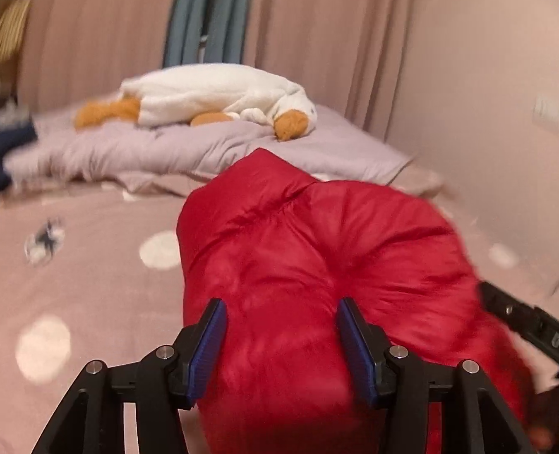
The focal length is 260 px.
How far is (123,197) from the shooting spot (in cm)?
37.0

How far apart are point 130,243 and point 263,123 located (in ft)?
1.431

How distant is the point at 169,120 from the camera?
0.537 meters

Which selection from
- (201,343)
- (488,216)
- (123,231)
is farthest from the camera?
(488,216)

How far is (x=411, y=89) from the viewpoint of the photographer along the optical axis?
43.28 inches

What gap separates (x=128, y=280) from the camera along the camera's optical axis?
0.233 meters

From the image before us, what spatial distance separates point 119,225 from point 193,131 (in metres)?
0.254

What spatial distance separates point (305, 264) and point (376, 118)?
1413 mm

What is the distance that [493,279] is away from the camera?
1.013 feet

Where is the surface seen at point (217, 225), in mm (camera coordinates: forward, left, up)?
(157, 39, 1)

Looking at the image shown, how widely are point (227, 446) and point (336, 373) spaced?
55mm

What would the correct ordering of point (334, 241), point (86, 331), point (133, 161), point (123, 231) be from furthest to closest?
point (133, 161)
point (123, 231)
point (86, 331)
point (334, 241)

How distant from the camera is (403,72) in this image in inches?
44.58

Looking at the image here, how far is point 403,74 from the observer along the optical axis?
1.137 metres

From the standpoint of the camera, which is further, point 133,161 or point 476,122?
point 476,122

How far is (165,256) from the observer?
0.275 m

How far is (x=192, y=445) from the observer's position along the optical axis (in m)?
0.113

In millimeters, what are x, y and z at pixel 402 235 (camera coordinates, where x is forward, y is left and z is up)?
(134, -70, -4)

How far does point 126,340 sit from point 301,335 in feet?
0.535

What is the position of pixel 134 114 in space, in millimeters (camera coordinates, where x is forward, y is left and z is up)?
(510, 354, 278)

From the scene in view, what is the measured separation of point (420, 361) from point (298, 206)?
11.2cm

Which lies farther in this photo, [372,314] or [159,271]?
[159,271]

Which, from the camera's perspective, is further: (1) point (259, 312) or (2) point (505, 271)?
(2) point (505, 271)
